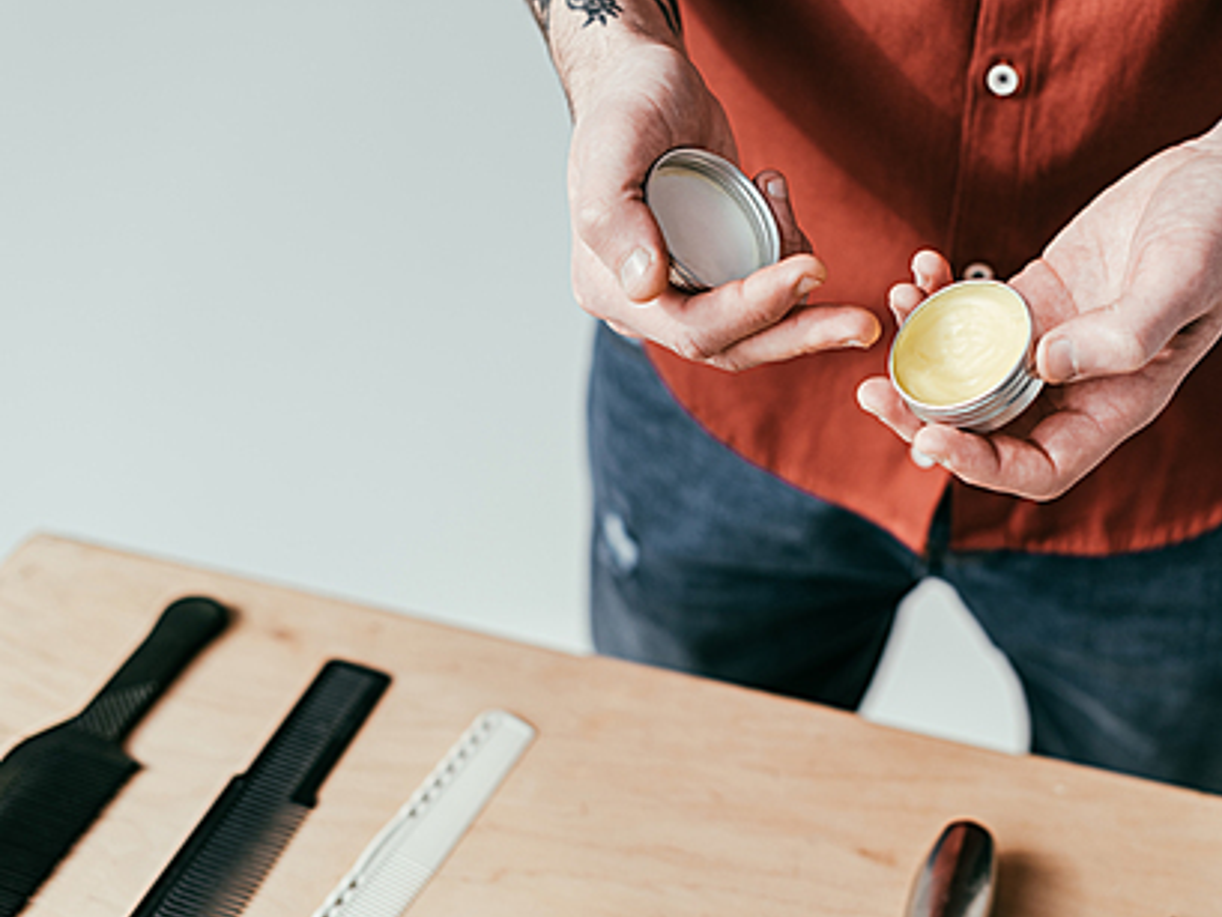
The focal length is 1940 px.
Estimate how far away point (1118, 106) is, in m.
0.831
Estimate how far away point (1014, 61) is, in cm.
82.1
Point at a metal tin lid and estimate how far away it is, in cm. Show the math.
Position in the image: (709, 219)
Endpoints: (664, 153), (745, 276)
Span in pixels = √((745 − 664)² + (276 − 153)²) = 147 px
Physical span ≈ 6.1 cm
Depth = focal length × physical span ÷ span in pixels = 1940 × 6.1 ÷ 147 = 80.5 cm
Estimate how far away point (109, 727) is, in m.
0.867
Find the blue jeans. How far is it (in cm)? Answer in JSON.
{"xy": [1050, 616], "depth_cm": 96.3}
